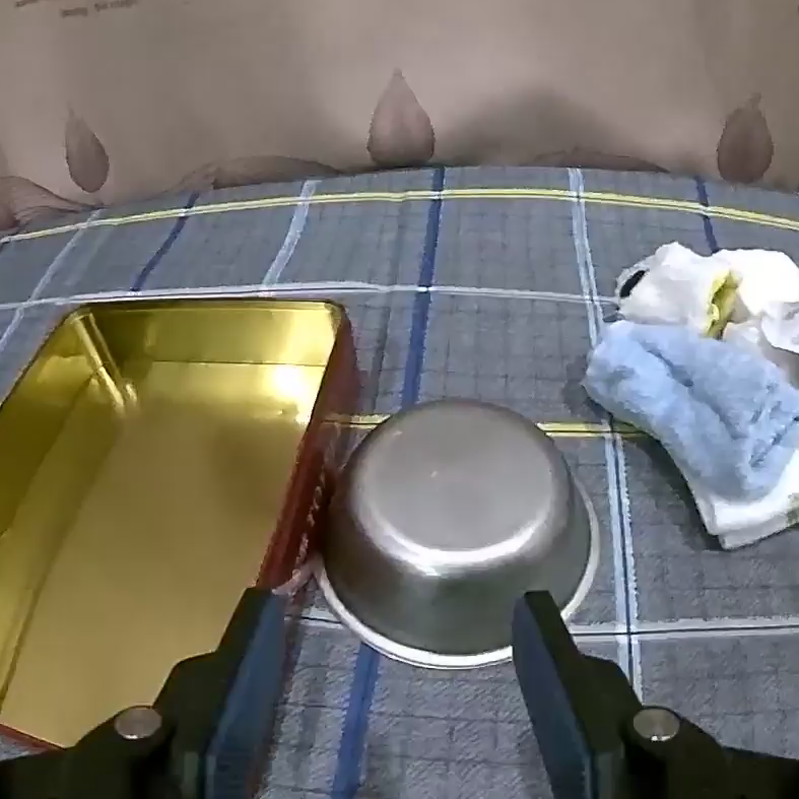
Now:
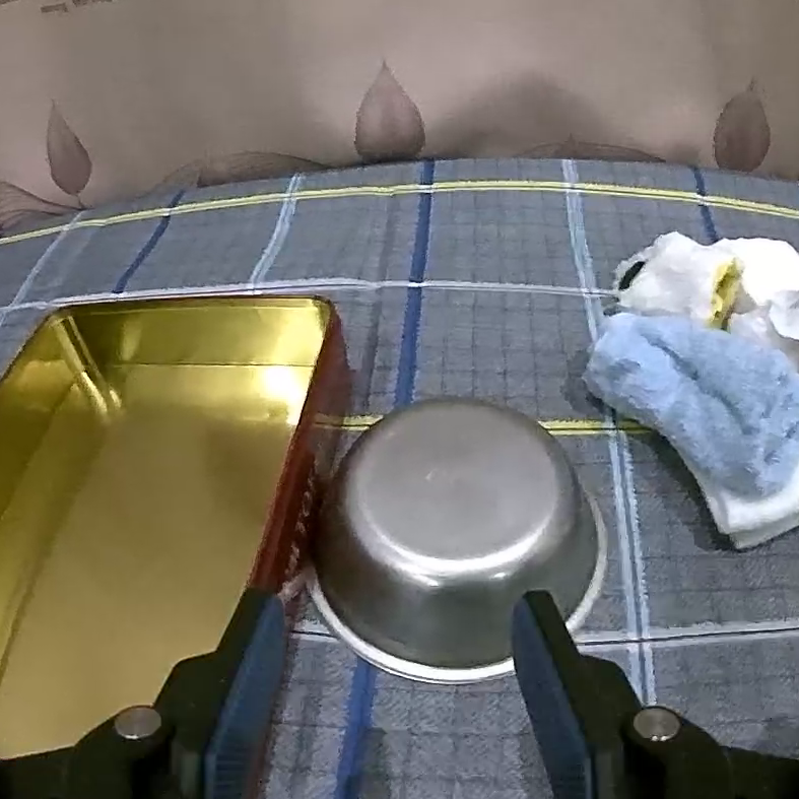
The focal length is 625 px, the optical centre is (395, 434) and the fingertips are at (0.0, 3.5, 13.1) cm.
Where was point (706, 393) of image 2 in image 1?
[698, 400]
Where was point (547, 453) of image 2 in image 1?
[545, 453]
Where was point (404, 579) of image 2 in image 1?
[408, 570]
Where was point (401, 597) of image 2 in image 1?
[404, 587]
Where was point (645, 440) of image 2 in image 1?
[639, 443]
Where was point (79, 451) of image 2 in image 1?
[95, 445]
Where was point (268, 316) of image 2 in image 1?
[281, 317]
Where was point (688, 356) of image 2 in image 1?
[682, 364]
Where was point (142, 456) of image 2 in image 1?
[157, 450]
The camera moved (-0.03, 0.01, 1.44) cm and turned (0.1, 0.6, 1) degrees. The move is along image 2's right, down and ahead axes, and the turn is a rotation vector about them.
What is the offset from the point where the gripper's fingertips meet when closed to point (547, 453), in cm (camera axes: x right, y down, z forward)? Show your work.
Same point in image 1: (545, 453)
Lens distortion: small
Without the rotation = (545, 453) rotated by (-0.1, -0.6, -1) degrees = (538, 451)
Parallax in x = 538 - 547 = -9 px, too small to triangulate
Depth by eye ≈ 23.6 cm
Right of the camera ≈ 5.9 cm
Down from the camera ≈ 0.7 cm
Offset = (right, down, depth) - fingertips = (5.9, 0.7, 23.6) - (0.0, 3.5, 13.1) = (5.9, -2.8, 10.5) cm
Between the fingers? no
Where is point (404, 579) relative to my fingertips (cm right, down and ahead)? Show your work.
Same point in image 1: (408, 570)
Lens distortion: small
Without the rotation = (408, 570) rotated by (-0.1, -0.6, -1) degrees = (404, 571)
Parallax in y = 571 - 579 = -8 px, too small to triangulate
Depth by eye ≈ 21.1 cm
Right of the camera = (x - centre x) * depth / focal length = (404 - 395) * 21.1 / 625 = 0.3 cm
Down from the camera = (y - centre y) * depth / focal length = (579 - 434) * 21.1 / 625 = 4.9 cm
Offset = (right, down, depth) - fingertips = (0.3, 4.9, 21.1) - (0.0, 3.5, 13.1) = (0.3, 1.4, 8.0) cm
Between the fingers? no
